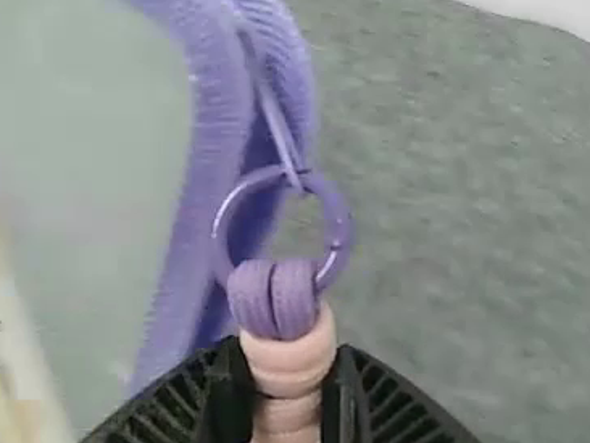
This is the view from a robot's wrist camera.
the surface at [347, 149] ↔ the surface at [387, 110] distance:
4.6 cm.
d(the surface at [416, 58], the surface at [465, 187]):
11.3 cm.
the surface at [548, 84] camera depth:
47.8 cm.
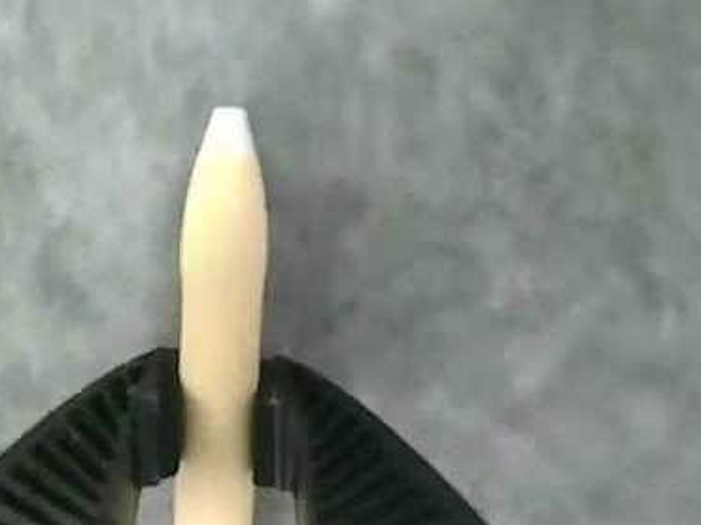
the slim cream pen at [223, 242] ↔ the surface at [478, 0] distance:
4.7 cm.
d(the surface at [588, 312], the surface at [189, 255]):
5.9 cm.
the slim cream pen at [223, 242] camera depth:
11.2 cm.
